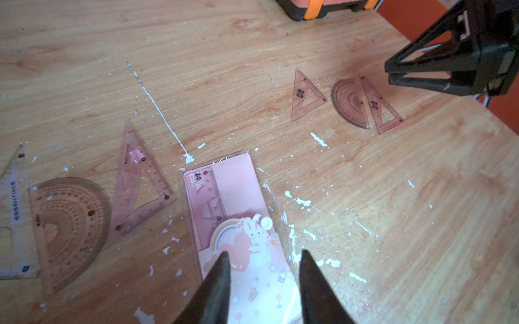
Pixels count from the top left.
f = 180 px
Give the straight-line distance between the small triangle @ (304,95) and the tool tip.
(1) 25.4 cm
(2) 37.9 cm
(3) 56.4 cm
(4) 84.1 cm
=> 1
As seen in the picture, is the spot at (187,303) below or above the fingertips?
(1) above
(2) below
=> 2
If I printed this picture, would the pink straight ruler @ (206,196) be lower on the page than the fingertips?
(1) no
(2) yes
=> 1
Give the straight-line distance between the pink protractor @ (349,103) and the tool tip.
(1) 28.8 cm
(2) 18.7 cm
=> 1
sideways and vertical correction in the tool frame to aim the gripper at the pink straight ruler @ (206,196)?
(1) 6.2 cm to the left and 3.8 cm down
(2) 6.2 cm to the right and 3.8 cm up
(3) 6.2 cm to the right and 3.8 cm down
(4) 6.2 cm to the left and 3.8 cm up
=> 1
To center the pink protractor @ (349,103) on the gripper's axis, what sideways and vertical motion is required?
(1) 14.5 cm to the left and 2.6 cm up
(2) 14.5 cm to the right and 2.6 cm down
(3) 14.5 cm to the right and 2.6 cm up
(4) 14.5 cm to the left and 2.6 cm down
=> 3
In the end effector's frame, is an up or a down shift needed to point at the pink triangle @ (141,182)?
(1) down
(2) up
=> 1
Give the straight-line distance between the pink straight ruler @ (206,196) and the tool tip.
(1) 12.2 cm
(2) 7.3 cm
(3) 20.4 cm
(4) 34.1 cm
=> 1
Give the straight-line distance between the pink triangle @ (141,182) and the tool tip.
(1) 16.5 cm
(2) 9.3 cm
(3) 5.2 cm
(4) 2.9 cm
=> 1
